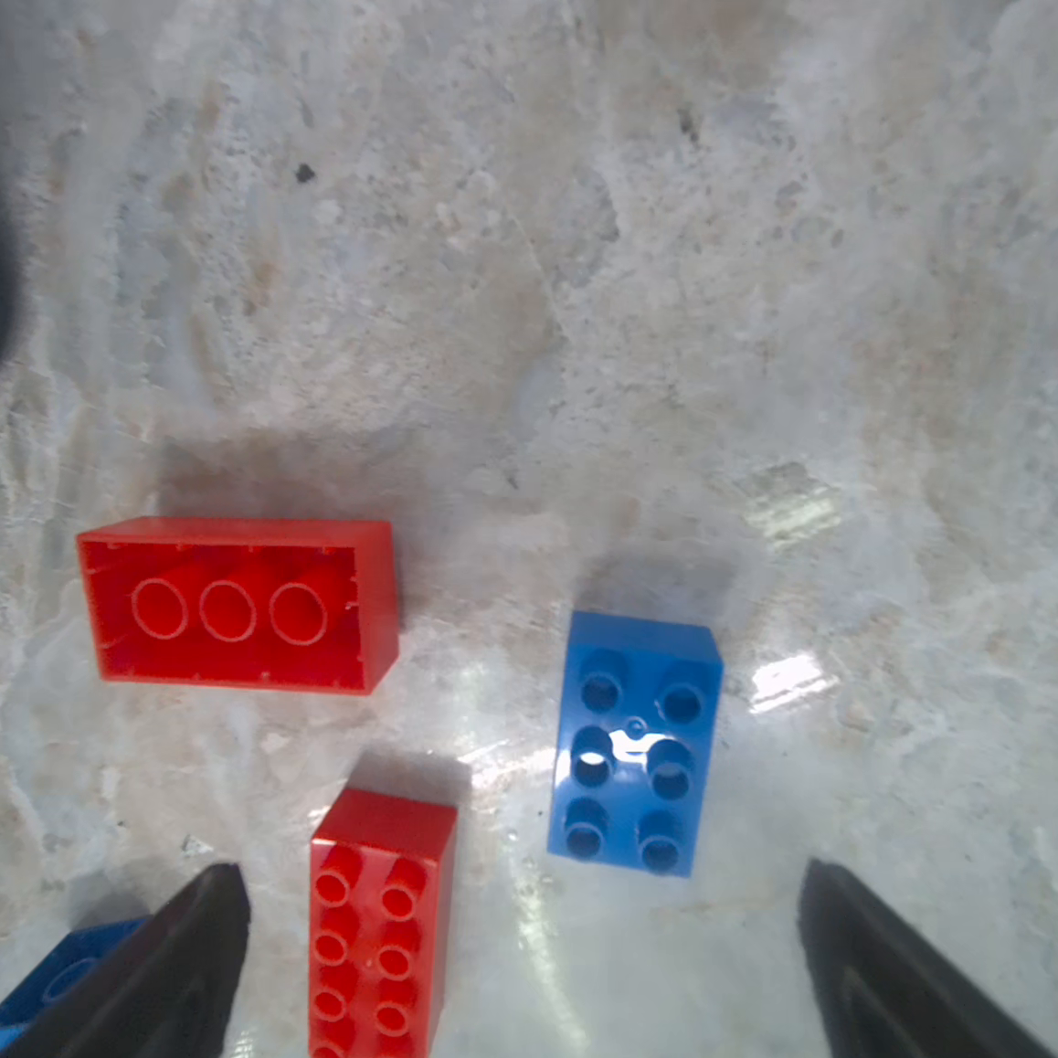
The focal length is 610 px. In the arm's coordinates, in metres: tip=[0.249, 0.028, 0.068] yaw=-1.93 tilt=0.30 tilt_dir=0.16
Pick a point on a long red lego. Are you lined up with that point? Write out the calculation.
Long red lego: at (384, 839)
Going straight down, the gripper lands at: (548, 756)
Gap right in the image: about -0.040 m
Gap up in the image: about -0.027 m
Image right, in the arm's axes = (cos(yaw), sin(yaw)) = (cos(-1.93), sin(-1.93)) = (-0.352, -0.936)
Image up, in the arm's axes = (-sin(yaw), cos(yaw)) = (0.936, -0.352)
Move = gap right * image right + gap up * image up = -0.040 * (-0.352, -0.936) + (-0.027) * (0.936, -0.352) = (-0.011, 0.047) m
New position = tip + move = (0.249, 0.028) + (-0.011, 0.047) = (0.238, 0.075) m
Distance to move = sqrt((-0.011)^2 + 0.047^2) = 0.048 m
Lined up (within 0.02 m)? 0.048 >= 0.02, so no
